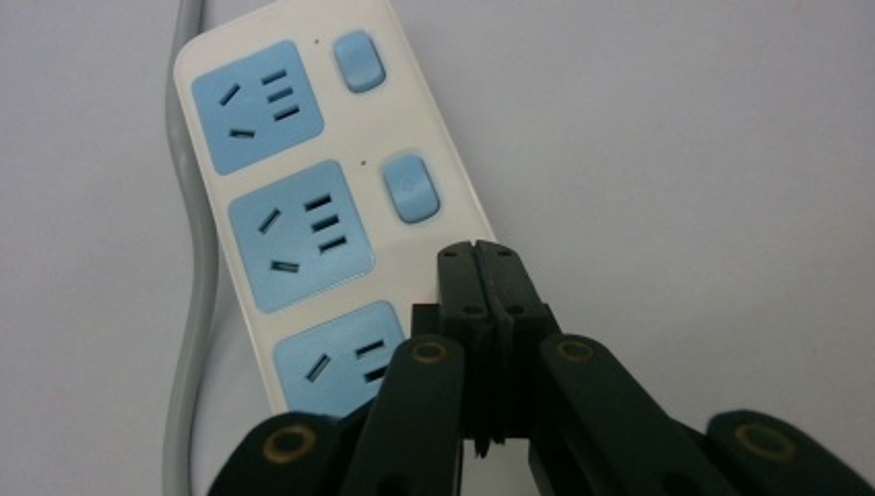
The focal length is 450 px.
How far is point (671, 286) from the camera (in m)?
0.141
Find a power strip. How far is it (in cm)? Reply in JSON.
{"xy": [341, 191], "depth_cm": 12.4}
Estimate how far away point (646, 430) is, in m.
0.054
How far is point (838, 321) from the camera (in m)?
0.134
